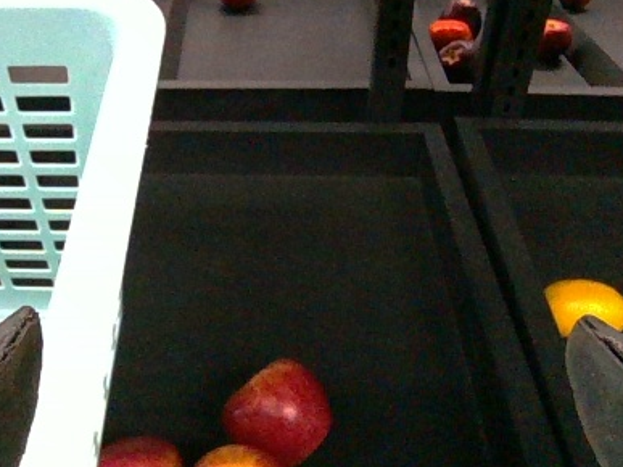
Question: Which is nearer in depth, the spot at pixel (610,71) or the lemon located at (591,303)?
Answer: lemon located at (591,303)

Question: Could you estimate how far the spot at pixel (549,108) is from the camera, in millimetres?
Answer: 919

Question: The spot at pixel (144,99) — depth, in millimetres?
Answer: 218

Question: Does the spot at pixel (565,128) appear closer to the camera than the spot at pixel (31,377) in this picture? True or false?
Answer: False

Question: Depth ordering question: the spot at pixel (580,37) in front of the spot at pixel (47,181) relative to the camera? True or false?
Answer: False

